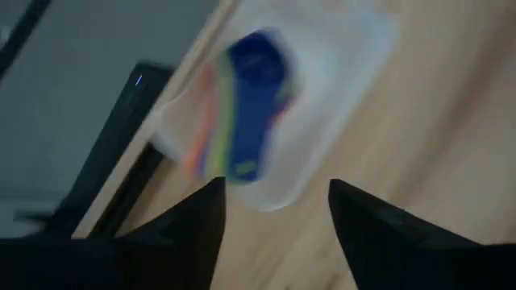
With respect to the gripper tips, the lateral displacement of the white basket @ <337, 33> is 6.4 centimetres right.
Along the camera's viewing axis, the white basket @ <337, 33> is 25.2 centimetres out.
